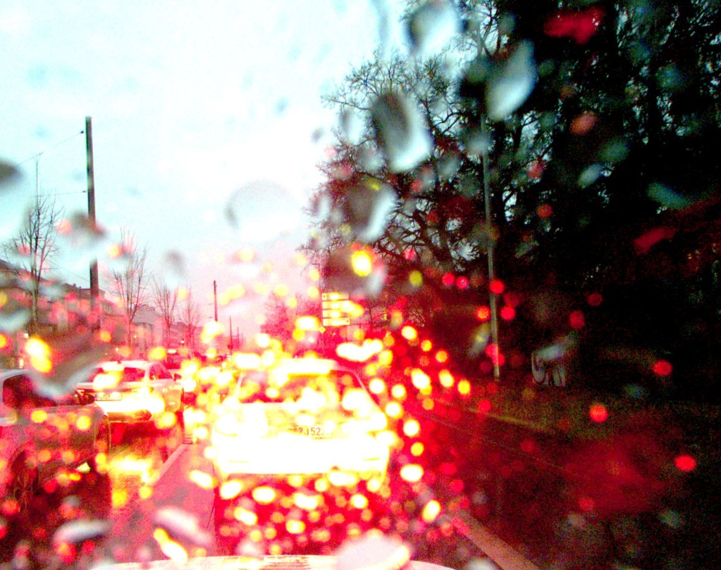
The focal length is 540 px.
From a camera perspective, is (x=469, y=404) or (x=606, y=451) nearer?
(x=606, y=451)

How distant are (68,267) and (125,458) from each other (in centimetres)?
623

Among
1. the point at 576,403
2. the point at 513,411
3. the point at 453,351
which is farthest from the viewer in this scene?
the point at 453,351

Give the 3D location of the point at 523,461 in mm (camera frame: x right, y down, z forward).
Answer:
(2202, 2447, 7853)

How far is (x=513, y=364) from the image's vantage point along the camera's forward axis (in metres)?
14.4

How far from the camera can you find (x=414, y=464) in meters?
4.79

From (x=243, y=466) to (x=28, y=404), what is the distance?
6.85 feet

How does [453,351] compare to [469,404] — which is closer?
[469,404]

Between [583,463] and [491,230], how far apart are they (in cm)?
818

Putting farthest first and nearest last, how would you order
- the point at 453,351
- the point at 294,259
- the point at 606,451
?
the point at 294,259 → the point at 453,351 → the point at 606,451

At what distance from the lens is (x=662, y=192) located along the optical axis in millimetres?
8046

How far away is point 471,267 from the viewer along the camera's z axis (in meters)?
15.5

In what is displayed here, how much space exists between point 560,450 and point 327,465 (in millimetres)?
5252

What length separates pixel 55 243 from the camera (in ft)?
43.9

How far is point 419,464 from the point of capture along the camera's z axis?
15.9ft

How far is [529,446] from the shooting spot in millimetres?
8274

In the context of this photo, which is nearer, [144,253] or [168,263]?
[144,253]

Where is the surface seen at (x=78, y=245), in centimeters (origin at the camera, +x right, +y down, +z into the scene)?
(-758, -109, 1366)

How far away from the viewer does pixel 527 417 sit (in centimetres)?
993

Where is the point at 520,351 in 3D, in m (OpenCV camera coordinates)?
(3.96, 1.75, 14.85)

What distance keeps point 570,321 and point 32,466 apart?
493 inches

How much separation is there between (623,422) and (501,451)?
174 centimetres

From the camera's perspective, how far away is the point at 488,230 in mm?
13247
